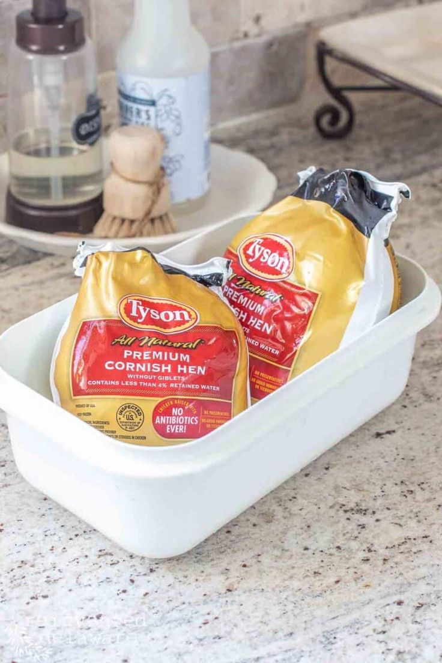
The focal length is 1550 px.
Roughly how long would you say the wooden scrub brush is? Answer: 0.105 m.
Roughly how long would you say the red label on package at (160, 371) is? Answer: 0.118 m.
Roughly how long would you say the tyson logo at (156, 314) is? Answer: 0.059 m.
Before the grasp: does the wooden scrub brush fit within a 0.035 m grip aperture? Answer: no
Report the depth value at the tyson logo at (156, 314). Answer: 1.134 m from the camera.
